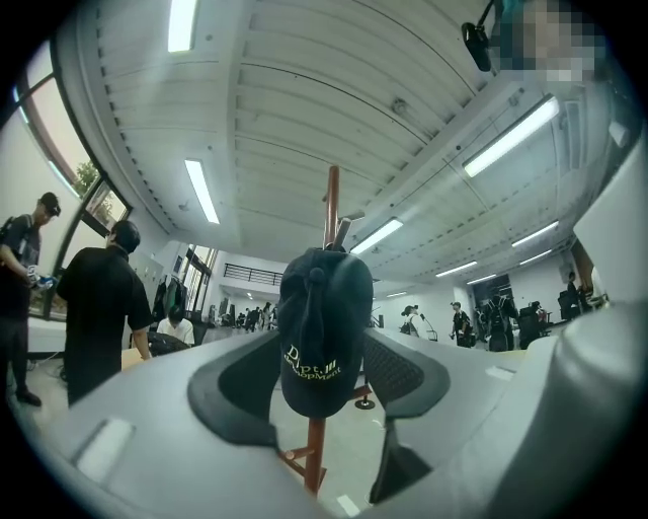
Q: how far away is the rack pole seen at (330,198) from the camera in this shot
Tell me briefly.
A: Along the camera's viewing axis, the rack pole seen at (330,198) is 0.37 metres out.
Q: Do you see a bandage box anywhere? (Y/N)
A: N.
